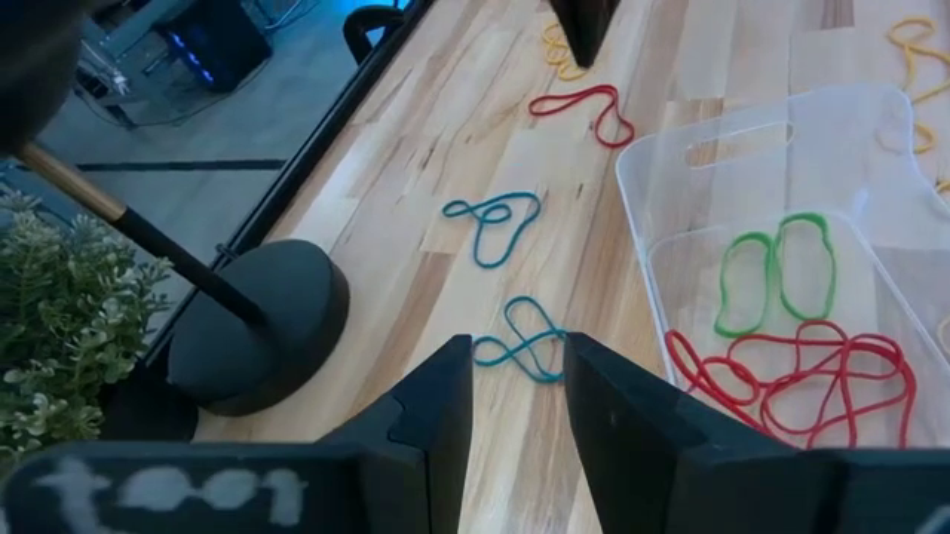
Question: Should the end effector go left or right so it's aligned with the small potted plant?
Answer: left

Question: Need depth of the small potted plant from the camera. Answer in m.
Answer: 0.265

